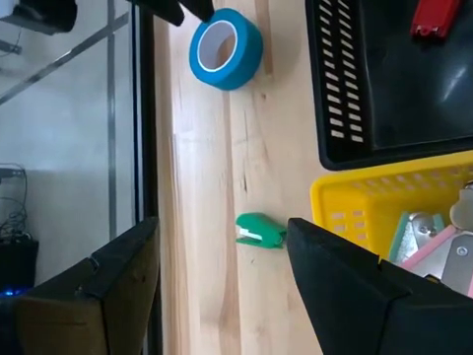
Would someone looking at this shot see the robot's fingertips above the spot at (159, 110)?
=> No
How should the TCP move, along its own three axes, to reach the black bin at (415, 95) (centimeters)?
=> 11.7 cm to the right / 3.9 cm up / 9.9 cm forward
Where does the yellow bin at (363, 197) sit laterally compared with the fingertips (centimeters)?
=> 8.6 cm to the right
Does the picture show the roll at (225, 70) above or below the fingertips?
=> Above
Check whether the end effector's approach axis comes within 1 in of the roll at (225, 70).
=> No
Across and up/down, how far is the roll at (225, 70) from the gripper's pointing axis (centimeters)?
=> 0.7 cm to the right / 5.1 cm up
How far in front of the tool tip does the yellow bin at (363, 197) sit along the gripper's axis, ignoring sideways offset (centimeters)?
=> Roughly 7.9 cm
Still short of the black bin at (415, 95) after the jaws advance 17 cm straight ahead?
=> No
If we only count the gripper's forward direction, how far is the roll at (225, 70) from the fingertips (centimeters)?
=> Roughly 17.3 cm
